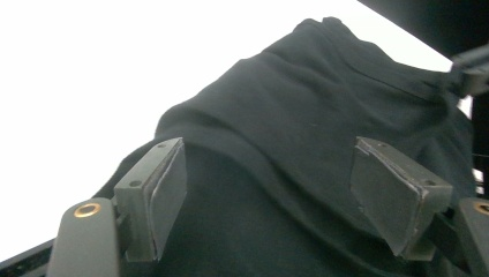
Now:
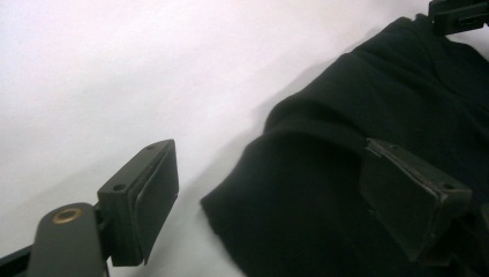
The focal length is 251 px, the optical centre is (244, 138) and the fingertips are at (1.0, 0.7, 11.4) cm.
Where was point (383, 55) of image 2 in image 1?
[285, 56]
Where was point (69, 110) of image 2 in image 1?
out of view
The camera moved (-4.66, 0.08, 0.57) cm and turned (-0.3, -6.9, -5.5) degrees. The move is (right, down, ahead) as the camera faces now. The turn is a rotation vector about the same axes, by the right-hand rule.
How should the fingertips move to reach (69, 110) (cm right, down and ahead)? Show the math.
Match in image 1: out of view, so can't triangulate
Depth ≈ 13.0 cm
Right of the camera = (x - centre x) · depth / focal length = (69 - 244) · 13.0 / 251 = -9.1 cm
Down from the camera = (y - centre y) · depth / focal length = (110 - 138) · 13.0 / 251 = -1.5 cm
From the fingertips = (right, down, depth) - fingertips = (-9.1, -1.5, 13.0) - (1.0, 0.7, 11.4) = (-10.1, -2.2, 1.6) cm
Between the fingers? no
